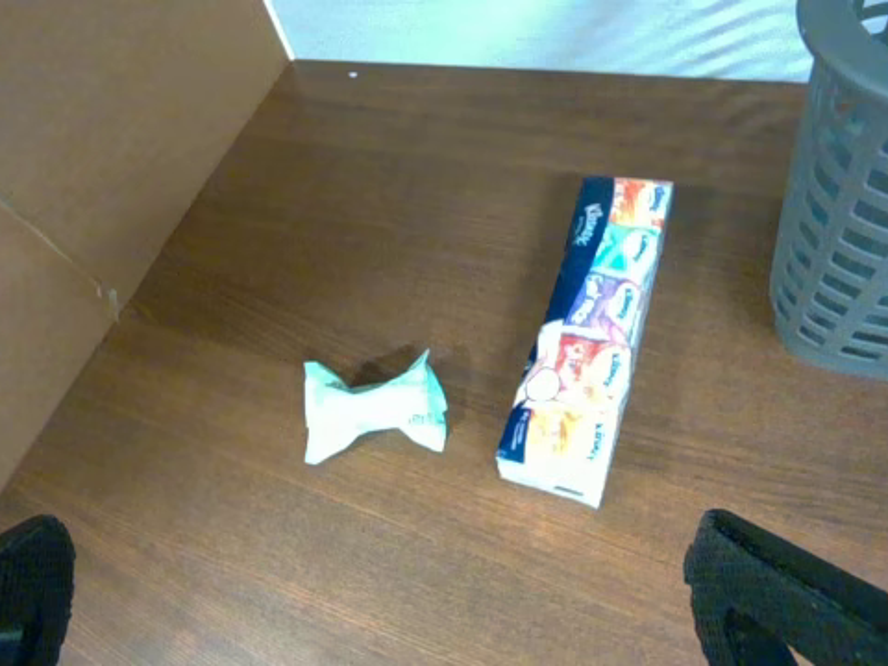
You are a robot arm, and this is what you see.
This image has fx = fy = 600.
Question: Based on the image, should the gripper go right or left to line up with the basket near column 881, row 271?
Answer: right

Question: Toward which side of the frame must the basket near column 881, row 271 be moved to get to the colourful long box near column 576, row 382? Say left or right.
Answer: left

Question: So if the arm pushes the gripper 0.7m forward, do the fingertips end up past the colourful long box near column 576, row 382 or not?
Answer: yes

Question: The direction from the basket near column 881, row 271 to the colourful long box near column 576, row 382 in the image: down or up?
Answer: down

